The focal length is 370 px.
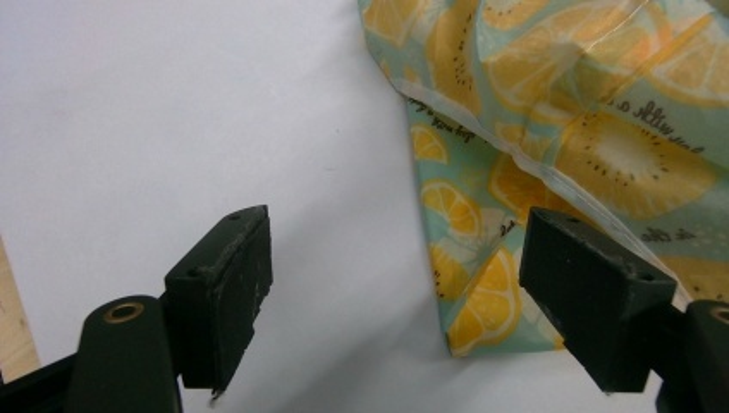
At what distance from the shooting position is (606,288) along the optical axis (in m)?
0.07

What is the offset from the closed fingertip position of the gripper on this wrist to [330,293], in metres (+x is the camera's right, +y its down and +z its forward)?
(-0.023, 0.028, 0.040)

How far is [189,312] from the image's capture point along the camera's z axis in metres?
0.07

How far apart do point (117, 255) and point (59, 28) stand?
0.553 ft

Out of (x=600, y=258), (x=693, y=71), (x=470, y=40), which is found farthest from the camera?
(x=470, y=40)

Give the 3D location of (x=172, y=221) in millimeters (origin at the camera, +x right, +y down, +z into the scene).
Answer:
(-88, 7, 170)

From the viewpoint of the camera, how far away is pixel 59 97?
20.5 centimetres

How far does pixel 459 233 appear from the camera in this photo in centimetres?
16.0

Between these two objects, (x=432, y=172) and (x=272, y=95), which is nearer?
(x=432, y=172)

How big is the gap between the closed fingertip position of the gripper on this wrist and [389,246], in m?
0.05

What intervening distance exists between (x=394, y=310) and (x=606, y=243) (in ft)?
0.29

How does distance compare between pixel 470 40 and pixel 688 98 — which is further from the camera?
pixel 470 40

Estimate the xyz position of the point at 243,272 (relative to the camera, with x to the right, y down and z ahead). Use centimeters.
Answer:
(-2.6, 1.4, 8.1)

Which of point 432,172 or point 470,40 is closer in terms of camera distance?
point 470,40

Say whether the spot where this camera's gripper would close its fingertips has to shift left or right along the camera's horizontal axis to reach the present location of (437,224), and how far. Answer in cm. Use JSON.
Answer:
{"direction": "right", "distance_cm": 2.2}

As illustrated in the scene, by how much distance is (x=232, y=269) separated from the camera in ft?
0.25

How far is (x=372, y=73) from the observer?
0.21m

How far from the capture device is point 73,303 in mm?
155

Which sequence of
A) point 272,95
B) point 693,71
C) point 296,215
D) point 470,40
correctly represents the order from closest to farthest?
point 693,71, point 470,40, point 296,215, point 272,95

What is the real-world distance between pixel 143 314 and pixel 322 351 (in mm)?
91

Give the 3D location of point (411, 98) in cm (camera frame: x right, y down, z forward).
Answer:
(2.3, -5.4, 18.5)

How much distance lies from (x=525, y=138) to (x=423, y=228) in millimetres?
57

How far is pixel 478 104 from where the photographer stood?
139 mm

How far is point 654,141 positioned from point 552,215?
0.05m

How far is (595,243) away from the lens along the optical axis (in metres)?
0.08

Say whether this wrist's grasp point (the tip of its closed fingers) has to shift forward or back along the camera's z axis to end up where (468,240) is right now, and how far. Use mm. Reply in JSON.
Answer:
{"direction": "forward", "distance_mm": 45}

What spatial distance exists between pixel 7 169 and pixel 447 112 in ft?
0.71
